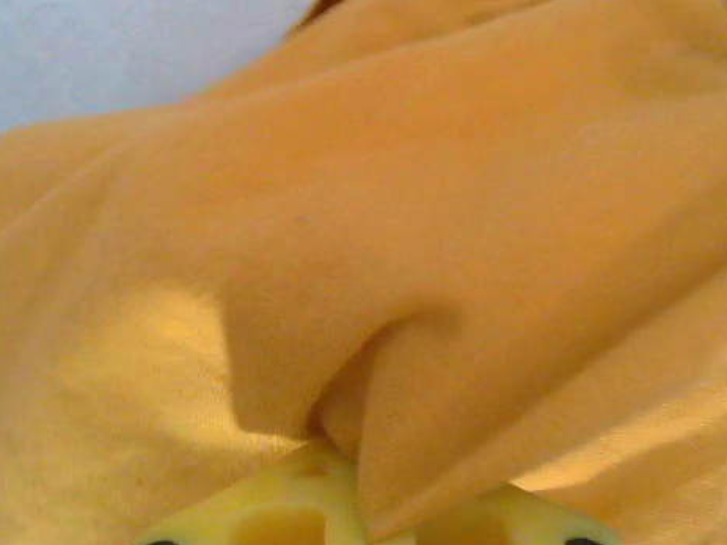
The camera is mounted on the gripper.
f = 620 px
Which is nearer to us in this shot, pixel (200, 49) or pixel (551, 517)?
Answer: Pixel (551, 517)
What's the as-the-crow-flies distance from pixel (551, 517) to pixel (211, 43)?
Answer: About 19.8 cm
